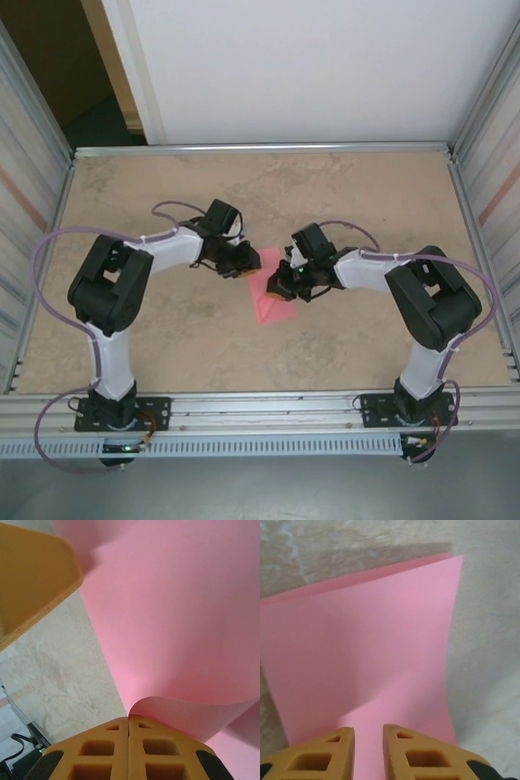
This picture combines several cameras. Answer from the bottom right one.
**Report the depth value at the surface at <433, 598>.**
About 12.0cm.

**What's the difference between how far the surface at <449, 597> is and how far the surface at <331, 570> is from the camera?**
About 4.9cm.

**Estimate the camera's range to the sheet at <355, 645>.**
About 9.8cm.

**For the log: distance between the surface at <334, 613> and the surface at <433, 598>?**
About 5.6cm.

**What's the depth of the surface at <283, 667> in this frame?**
About 7.8cm.

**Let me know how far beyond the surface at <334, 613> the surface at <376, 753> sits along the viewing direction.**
About 4.4cm.

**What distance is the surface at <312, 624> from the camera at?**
About 8.1cm.

